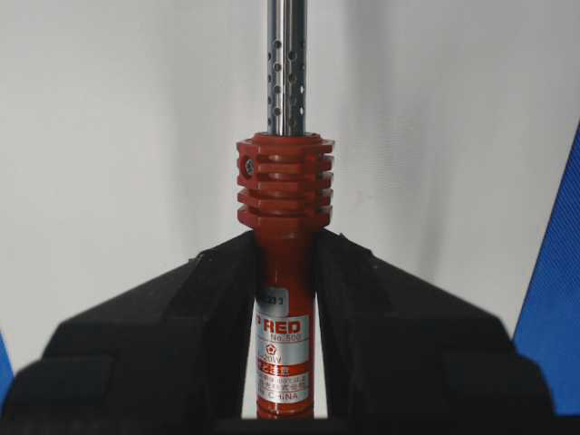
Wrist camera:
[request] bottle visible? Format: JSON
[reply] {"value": false}
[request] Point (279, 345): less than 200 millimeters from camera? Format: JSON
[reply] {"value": true}
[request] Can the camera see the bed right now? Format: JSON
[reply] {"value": false}
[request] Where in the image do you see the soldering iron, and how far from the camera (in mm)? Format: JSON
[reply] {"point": [285, 272], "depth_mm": 149}
